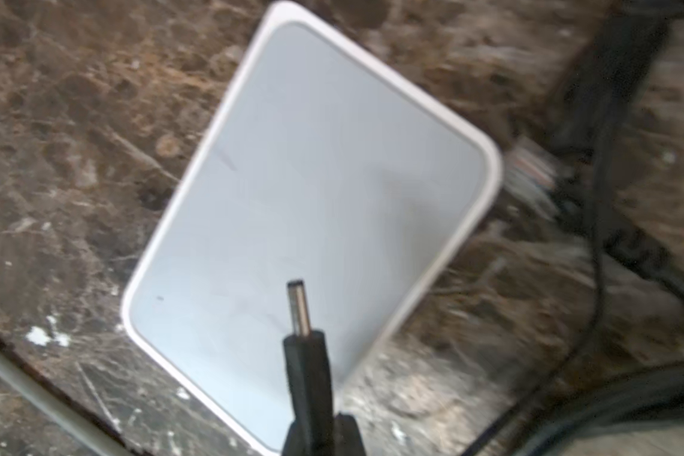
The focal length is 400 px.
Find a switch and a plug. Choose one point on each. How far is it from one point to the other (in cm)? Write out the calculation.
Switch: at (310, 227), depth ≈ 10.7 cm
Plug: at (305, 332), depth ≈ 7.6 cm
Offset across the image ≈ 1.7 cm
Depth offset = 10.7 - 7.6 = 3.1 cm
Straight-line distance = √(offset across the image² + depth offset²) = √(1.7² + 3.1²) = 3.5 cm
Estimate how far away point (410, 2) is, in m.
0.11
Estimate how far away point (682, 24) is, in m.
0.10
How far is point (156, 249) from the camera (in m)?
0.12
